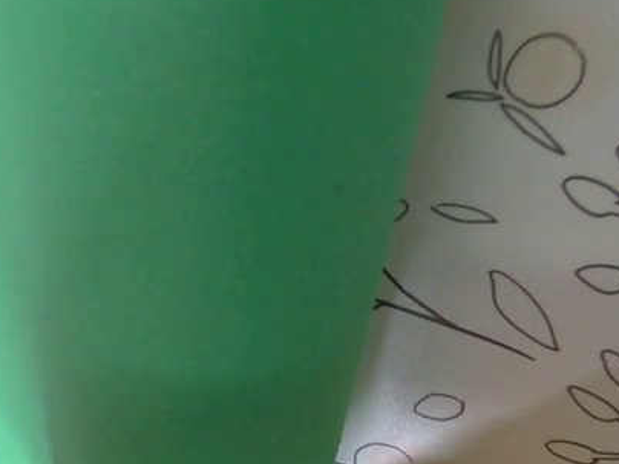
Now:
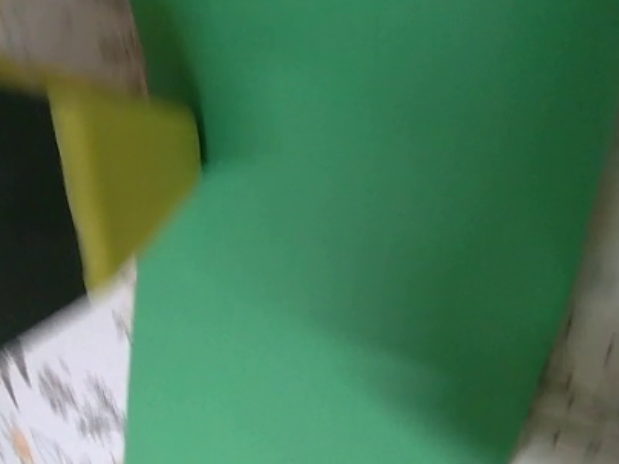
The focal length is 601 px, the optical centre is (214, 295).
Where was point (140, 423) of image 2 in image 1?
out of view
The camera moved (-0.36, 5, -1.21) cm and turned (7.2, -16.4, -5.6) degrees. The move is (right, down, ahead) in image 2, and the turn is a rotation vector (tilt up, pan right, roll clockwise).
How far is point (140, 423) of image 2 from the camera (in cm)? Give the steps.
In image 1: out of view, so can't triangulate
Depth ~ 17.4 cm
